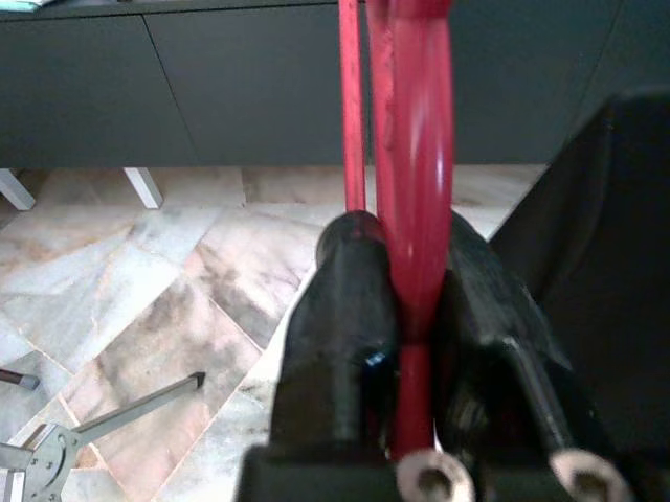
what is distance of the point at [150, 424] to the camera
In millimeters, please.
about 823 millimeters
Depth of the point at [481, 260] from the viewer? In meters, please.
about 0.07 meters
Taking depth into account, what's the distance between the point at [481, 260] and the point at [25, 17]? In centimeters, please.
about 97 centimeters
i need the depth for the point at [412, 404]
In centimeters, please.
about 7 centimeters
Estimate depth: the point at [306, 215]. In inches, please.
about 47 inches
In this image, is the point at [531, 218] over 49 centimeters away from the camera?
nope
